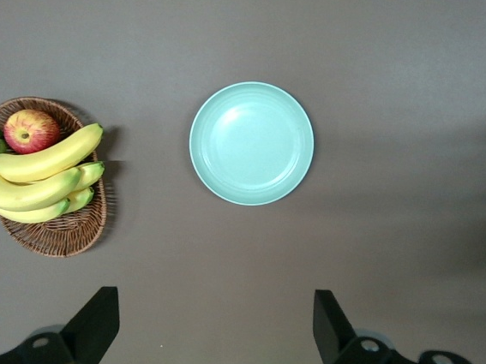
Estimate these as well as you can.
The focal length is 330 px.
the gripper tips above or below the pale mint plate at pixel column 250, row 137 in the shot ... Below
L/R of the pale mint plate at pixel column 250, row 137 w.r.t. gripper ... Right
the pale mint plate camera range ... 54.9 cm
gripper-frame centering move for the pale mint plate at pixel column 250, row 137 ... Right 3.1 cm / up 10.4 cm
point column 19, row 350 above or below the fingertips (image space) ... Below
